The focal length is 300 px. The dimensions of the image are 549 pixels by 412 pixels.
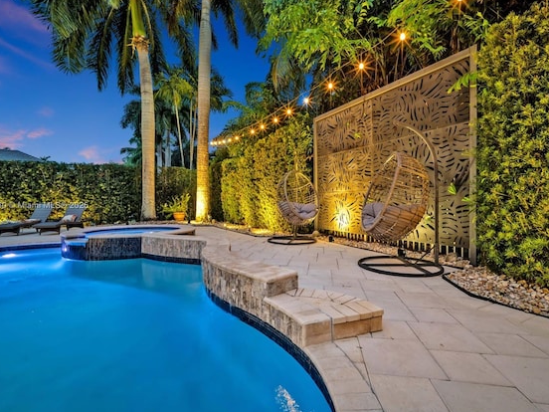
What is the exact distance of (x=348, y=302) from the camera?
88.1 inches

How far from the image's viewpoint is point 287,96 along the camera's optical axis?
450 inches

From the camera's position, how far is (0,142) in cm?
2777

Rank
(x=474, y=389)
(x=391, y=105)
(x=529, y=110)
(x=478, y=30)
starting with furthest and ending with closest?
(x=391, y=105), (x=478, y=30), (x=529, y=110), (x=474, y=389)

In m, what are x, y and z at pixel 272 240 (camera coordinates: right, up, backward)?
(-0.05, -0.71, -6.11)

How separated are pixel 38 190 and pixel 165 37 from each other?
293 inches

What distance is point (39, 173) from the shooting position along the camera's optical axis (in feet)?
32.0

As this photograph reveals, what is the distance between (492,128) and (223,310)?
3493 millimetres

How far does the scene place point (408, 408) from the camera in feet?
4.13

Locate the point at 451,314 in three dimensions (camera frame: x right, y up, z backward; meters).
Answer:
(1.38, -0.85, -2.29)

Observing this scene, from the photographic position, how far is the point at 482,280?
3.06m

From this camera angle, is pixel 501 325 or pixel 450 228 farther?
pixel 450 228

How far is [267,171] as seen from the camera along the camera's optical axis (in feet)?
25.2

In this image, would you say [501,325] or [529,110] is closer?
[501,325]

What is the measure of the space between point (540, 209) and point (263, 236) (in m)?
5.04

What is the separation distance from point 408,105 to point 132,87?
38.5 feet

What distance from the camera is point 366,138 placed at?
5.48 metres

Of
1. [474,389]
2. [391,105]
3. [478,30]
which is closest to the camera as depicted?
[474,389]

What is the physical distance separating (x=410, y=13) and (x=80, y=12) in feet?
31.7

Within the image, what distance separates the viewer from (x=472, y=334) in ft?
6.38

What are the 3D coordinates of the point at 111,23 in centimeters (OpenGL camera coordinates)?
(-605, 680, -1118)

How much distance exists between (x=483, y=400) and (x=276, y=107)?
774cm

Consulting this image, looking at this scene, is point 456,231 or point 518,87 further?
point 456,231
